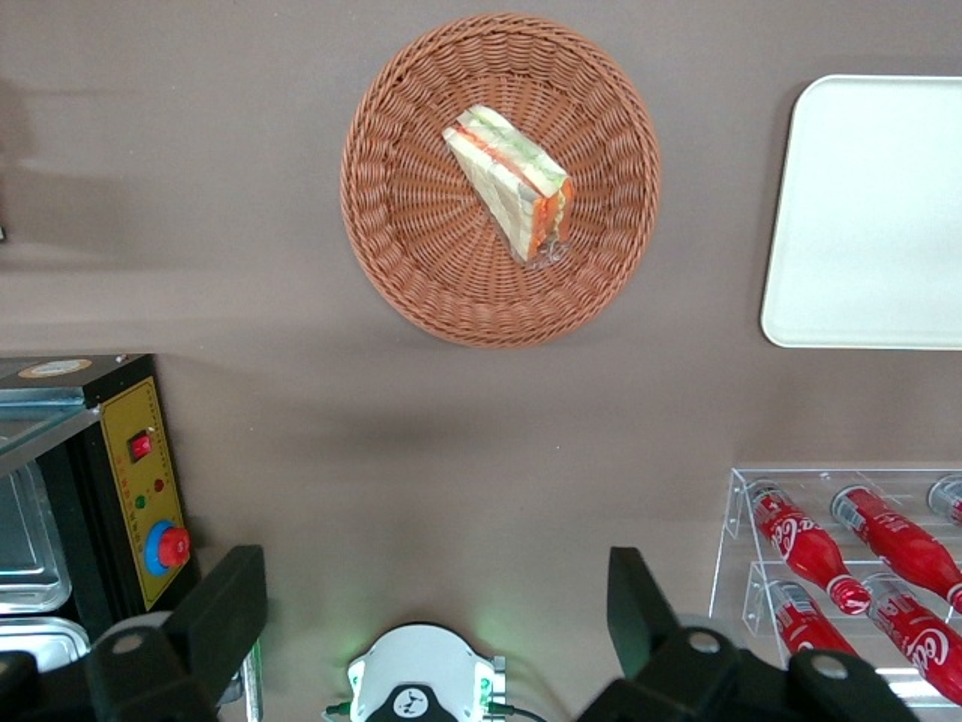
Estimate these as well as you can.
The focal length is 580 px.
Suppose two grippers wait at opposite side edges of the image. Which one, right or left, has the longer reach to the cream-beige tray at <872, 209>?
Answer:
left
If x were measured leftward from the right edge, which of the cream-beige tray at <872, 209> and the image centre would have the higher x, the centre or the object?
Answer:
the centre
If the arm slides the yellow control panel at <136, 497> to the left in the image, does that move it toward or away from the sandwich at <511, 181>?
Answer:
away from
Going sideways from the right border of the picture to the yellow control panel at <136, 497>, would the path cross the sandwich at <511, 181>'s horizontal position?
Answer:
yes
